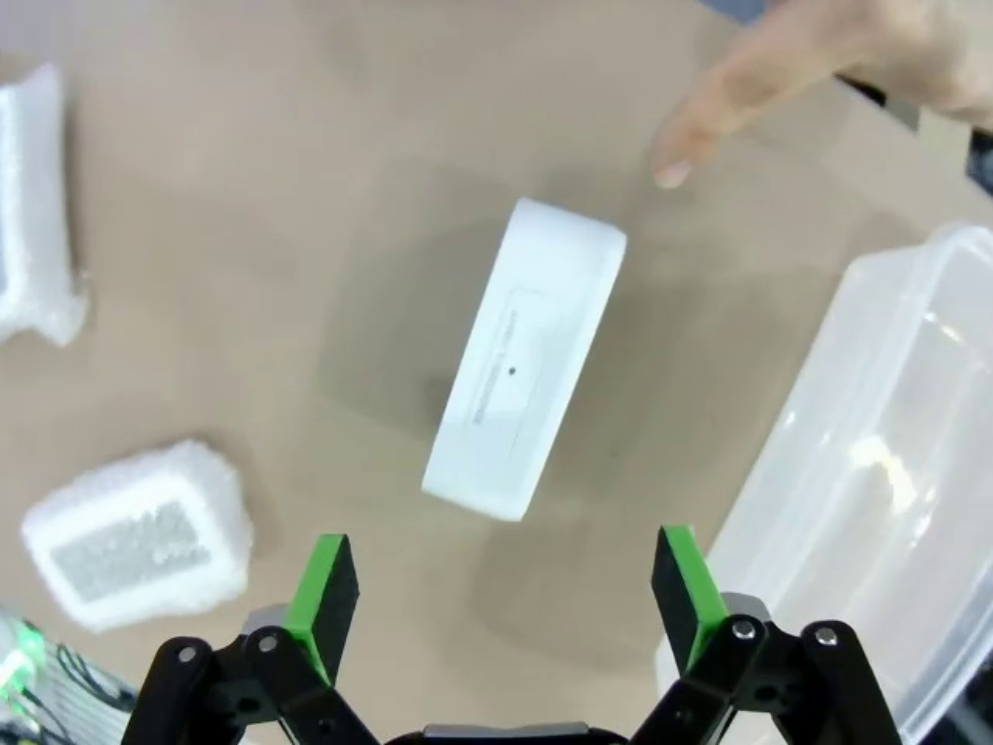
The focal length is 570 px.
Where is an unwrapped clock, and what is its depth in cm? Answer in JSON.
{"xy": [526, 357], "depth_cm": 22.4}
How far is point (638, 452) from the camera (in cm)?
30.9
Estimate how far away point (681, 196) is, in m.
0.277
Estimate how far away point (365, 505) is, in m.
0.317
